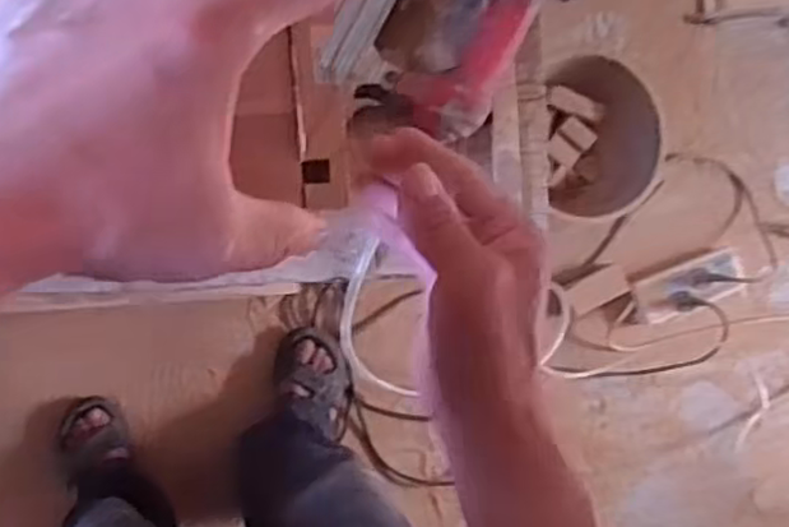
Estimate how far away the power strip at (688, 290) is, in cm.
143.6
